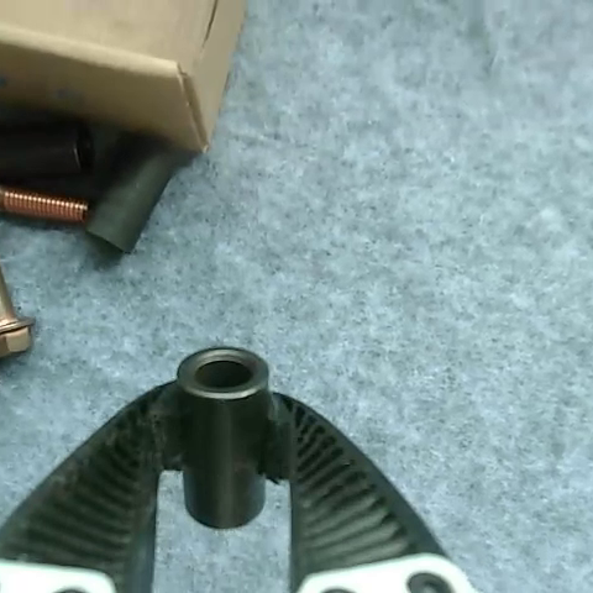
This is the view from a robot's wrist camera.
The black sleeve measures 1.9 cm across.
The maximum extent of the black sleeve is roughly 3.9 cm.
